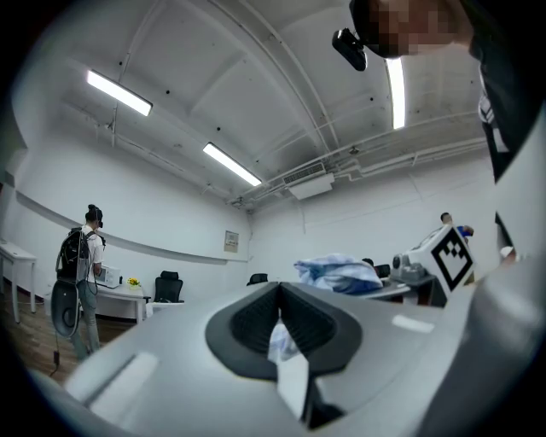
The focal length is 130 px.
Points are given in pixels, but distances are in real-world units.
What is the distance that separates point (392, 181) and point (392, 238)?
4.269 feet

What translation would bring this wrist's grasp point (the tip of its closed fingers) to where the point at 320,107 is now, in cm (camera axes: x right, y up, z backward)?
(73.2, 189.9, -158.6)

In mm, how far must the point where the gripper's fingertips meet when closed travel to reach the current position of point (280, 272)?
3179

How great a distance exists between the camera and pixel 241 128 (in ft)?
6.471

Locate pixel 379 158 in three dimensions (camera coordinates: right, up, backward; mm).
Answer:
(2369, 1376, -2327)

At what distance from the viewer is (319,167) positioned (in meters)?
2.270

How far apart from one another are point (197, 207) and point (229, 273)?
72.07 inches

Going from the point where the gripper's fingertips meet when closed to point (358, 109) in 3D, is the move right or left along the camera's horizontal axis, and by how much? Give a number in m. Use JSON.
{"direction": "right", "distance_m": 1.332}

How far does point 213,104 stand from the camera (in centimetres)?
150.5

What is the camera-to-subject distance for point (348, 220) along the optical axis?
8.496ft

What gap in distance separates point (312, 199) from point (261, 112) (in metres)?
2.269

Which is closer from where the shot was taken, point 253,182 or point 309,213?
point 253,182

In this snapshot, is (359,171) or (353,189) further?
(353,189)

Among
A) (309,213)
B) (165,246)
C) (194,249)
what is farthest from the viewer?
(309,213)

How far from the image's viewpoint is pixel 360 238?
2.346 meters

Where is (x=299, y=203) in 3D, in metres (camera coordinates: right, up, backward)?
(0.638, 0.389, -3.384)

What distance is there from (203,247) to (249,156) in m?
2.281

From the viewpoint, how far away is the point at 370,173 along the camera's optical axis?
6.982 feet

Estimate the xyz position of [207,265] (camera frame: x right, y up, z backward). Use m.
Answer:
(-1.593, -1.098, -2.694)

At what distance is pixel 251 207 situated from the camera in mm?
4027

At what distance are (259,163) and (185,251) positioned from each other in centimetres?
251.3

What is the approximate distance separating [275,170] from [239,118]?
1450mm

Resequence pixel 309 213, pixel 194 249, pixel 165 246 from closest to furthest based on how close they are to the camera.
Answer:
pixel 165 246
pixel 194 249
pixel 309 213

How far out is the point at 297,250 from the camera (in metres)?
2.993

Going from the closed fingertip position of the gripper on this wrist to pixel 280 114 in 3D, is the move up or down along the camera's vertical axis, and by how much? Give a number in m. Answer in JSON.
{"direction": "up", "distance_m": 1.776}

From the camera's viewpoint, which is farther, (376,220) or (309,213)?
(309,213)

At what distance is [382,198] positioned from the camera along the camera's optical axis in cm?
229.6
